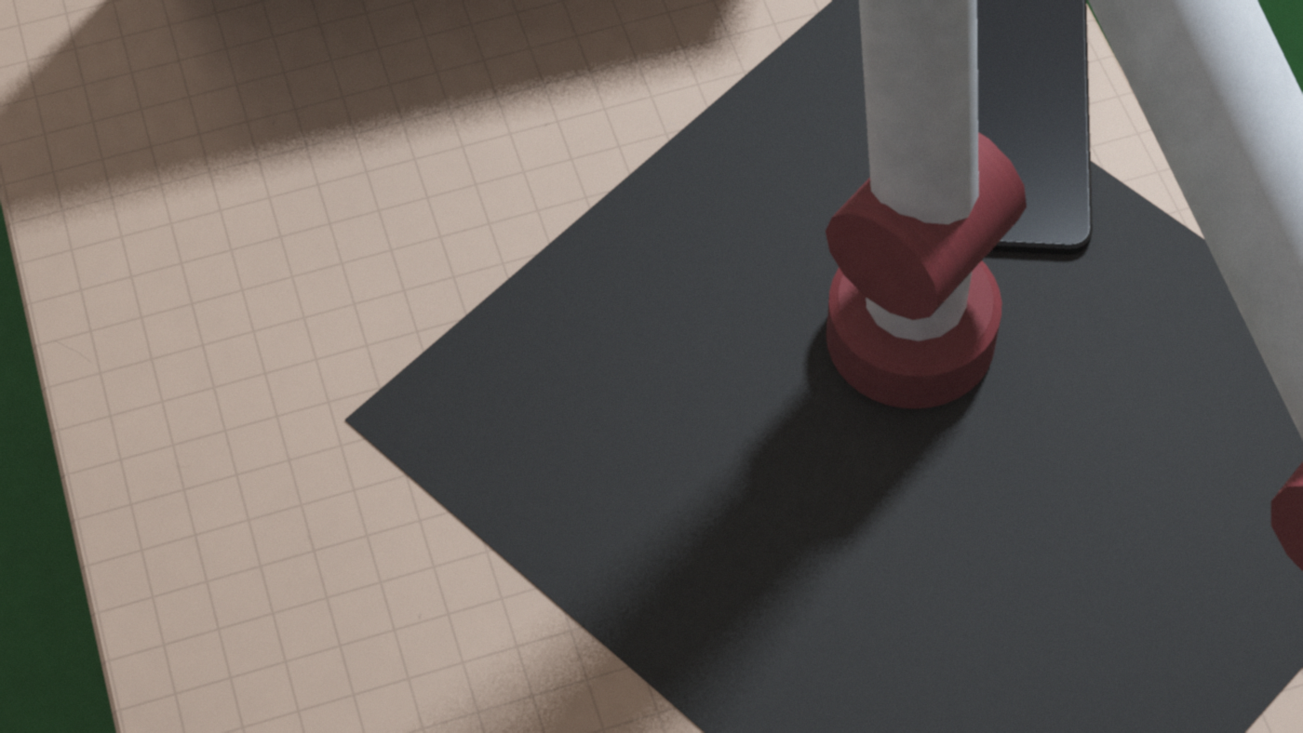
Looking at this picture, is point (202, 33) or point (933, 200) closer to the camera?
point (933, 200)

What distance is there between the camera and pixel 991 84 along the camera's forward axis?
3.811 feet

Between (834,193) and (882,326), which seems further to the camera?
(834,193)

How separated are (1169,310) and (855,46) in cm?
20.4

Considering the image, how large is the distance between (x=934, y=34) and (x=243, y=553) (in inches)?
14.77

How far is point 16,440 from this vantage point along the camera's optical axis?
2068 millimetres

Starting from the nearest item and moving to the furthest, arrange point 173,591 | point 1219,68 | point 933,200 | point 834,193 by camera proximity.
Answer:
1. point 1219,68
2. point 933,200
3. point 173,591
4. point 834,193

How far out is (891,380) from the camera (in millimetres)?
1058

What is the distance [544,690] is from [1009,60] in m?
0.39

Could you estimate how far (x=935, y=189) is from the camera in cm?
96.8

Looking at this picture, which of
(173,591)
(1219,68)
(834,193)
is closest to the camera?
(1219,68)

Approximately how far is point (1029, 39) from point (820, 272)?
0.16 meters

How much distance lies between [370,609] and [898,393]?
0.804 feet

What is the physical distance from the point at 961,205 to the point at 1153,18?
0.27 meters

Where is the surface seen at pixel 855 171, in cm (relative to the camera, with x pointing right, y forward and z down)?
(9.5, 114.7, -9.1)

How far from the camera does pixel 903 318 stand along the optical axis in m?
1.04

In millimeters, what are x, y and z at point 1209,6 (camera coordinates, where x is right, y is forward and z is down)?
(163, 715, -105)

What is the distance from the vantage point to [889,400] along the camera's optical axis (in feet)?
3.52

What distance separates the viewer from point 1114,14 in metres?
0.73

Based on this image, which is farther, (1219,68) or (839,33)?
(839,33)

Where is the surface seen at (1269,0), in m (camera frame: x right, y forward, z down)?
(0.576, 2.290, -0.342)

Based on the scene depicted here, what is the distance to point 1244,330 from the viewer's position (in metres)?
1.10

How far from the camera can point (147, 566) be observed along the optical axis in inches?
41.21
